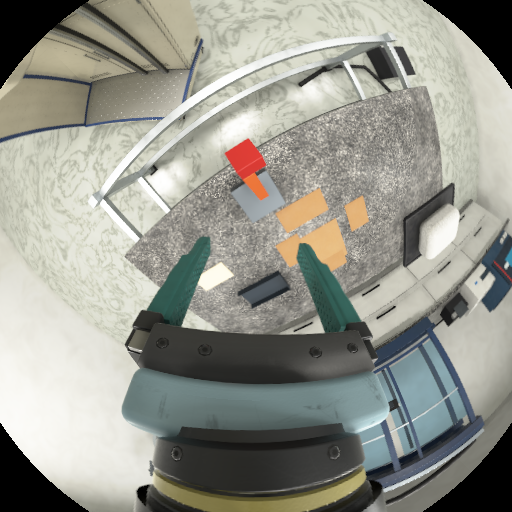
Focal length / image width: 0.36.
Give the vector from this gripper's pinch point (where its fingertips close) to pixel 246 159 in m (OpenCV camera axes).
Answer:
(-0.017, -0.180, 0.155)

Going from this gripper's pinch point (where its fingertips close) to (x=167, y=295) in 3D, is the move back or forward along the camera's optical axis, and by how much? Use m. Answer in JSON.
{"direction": "back", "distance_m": 0.081}

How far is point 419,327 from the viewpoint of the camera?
47.93 inches

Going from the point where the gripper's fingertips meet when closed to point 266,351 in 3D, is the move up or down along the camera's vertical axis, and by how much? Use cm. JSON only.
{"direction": "down", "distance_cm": 3.9}

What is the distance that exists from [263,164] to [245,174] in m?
0.04

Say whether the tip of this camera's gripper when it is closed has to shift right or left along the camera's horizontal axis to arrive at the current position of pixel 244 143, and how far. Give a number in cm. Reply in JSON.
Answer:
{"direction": "left", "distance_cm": 2.2}

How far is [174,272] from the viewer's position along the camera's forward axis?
106mm

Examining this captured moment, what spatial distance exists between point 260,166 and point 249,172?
2.6cm

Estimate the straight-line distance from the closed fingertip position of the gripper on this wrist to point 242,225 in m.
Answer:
0.51

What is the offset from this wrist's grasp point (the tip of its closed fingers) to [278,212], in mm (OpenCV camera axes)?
(82, -148, 475)

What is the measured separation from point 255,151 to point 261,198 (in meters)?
0.20

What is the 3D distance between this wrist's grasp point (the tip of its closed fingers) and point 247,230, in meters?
0.52

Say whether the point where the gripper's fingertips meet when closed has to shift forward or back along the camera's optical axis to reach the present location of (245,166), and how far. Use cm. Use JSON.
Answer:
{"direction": "forward", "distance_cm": 15.6}

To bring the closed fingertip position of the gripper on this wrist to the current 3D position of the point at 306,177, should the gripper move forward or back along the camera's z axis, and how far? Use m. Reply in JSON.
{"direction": "forward", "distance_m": 0.411}

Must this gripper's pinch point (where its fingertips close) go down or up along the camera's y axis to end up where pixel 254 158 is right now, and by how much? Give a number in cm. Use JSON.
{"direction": "up", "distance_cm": 17.9}

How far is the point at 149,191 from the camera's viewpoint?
0.95 metres

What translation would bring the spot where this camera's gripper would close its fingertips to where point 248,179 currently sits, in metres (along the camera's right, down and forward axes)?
(-0.015, -0.158, 0.207)

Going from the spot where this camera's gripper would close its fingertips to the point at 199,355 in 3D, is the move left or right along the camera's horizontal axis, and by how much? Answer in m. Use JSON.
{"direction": "left", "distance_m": 0.017}

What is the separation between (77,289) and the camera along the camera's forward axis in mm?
1603

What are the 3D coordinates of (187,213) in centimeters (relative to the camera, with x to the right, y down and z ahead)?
(-24.0, -14.9, 60.4)
